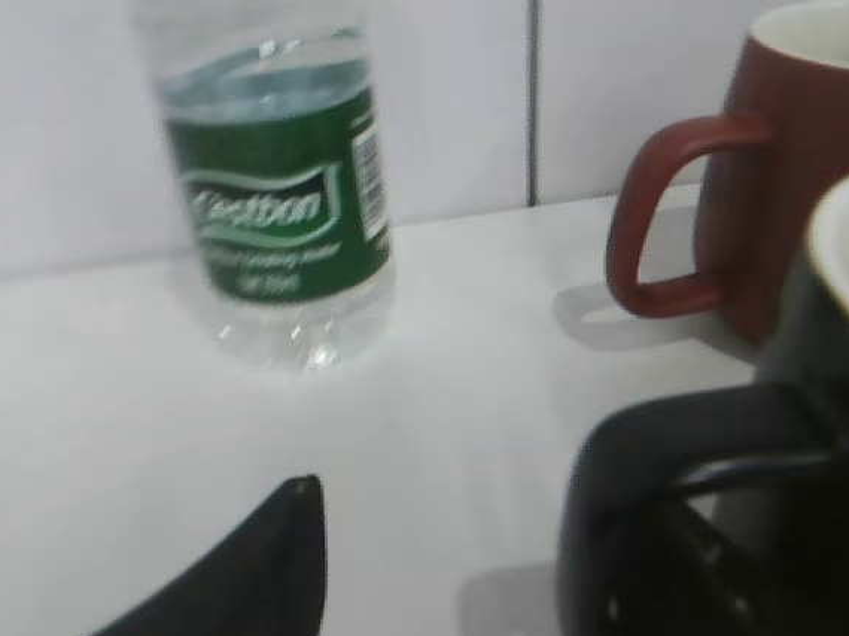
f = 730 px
<question>the move, not forward, that aims the claw at the bottle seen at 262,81? Roughly is fine.</question>
<answer>left: 5 centimetres, up: 7 centimetres</answer>
<question>Gripper needs to face the cup seen at 825,103. What's the shift across and up/down? Roughly is fine.</question>
<answer>right: 8 centimetres, up: 6 centimetres</answer>
<question>By how much should the gripper move forward to bring its tips level with the bottle? Roughly is fine.</question>
<answer>8 centimetres</answer>
<question>Tell me the distance between the camera and the cup seen at 825,103. Roughly is fine.</question>
<answer>17 centimetres</answer>
